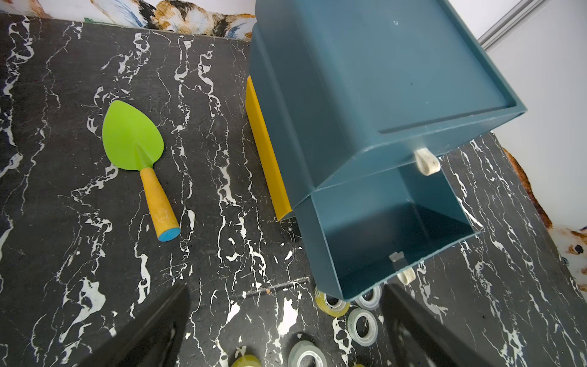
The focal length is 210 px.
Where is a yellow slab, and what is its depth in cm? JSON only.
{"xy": [266, 152], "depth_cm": 28.5}
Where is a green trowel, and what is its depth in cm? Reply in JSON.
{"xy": [133, 137], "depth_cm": 29.9}
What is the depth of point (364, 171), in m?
0.18
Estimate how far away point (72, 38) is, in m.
0.33
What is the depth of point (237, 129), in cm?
35.5
